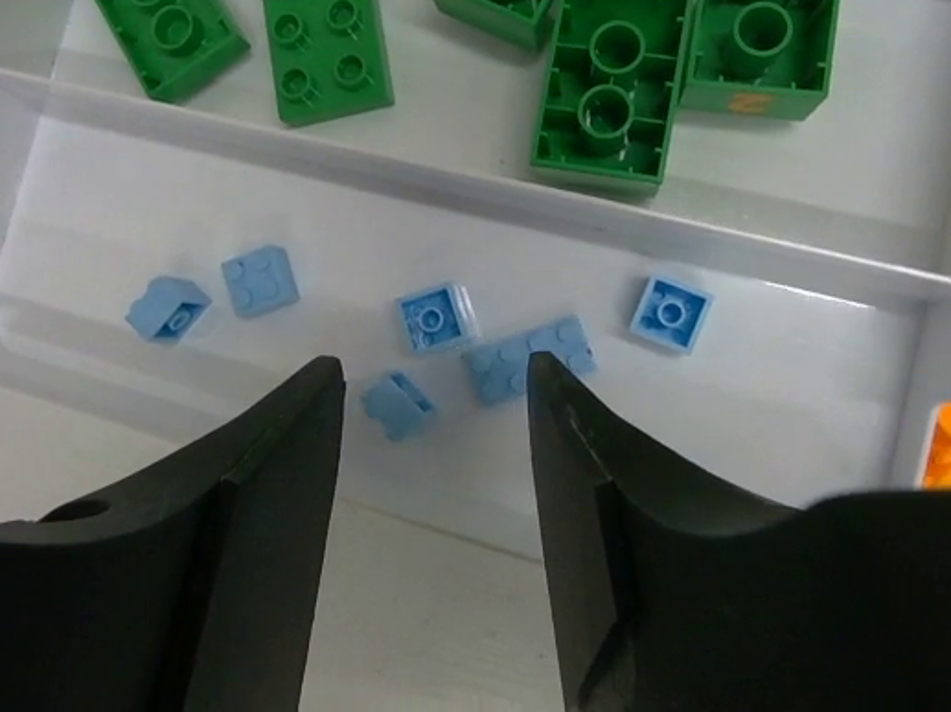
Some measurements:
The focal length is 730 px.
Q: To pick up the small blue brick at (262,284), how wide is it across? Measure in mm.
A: 18mm
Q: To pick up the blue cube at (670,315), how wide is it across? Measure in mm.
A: 15mm
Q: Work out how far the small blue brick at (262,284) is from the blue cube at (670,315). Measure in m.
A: 0.11m
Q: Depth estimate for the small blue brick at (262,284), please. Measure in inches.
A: 8in
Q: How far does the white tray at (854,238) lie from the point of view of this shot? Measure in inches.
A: 7in
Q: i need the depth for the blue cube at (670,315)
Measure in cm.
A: 18cm
